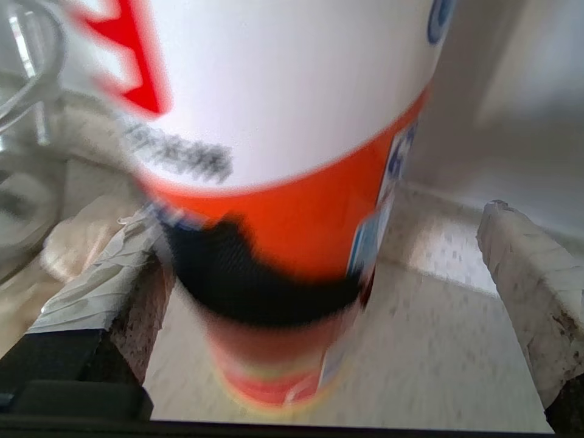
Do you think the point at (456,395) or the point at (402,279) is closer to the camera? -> the point at (456,395)
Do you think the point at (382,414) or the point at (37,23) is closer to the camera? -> the point at (382,414)
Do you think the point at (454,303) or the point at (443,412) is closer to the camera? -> the point at (443,412)
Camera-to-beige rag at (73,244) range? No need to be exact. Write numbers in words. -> eighteen centimetres
